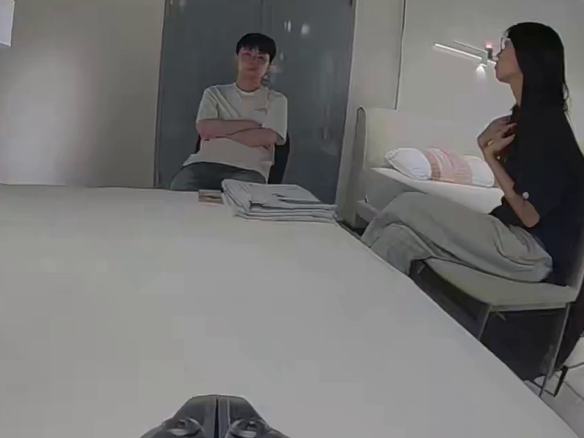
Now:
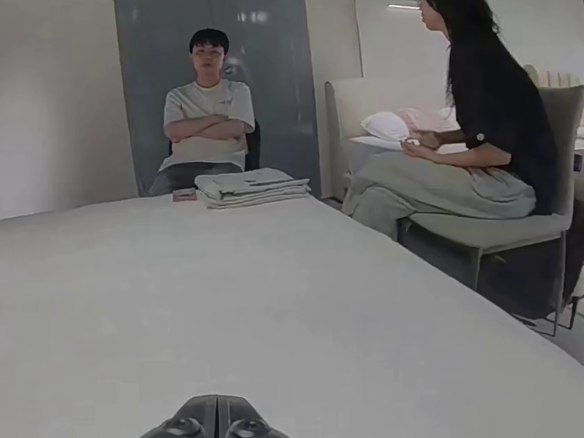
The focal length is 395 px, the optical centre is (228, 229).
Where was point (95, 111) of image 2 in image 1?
[127, 92]
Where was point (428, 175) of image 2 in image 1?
[455, 224]
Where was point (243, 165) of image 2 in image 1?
[267, 176]
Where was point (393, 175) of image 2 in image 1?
[420, 217]
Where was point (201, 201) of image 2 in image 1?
[227, 207]
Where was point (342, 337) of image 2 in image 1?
[368, 376]
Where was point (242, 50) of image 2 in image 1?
[281, 59]
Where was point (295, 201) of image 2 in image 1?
[321, 224]
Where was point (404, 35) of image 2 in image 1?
[445, 77]
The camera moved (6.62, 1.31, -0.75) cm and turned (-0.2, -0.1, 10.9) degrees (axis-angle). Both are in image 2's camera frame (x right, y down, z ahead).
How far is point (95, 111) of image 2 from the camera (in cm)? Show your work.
Same point in image 1: (127, 92)
Lens distortion: too large to triangulate
Depth by eye ≈ 270.2 cm
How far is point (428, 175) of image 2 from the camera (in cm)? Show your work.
Same point in image 1: (455, 224)
Lens distortion: too large to triangulate
Depth by eye ≈ 107.3 cm
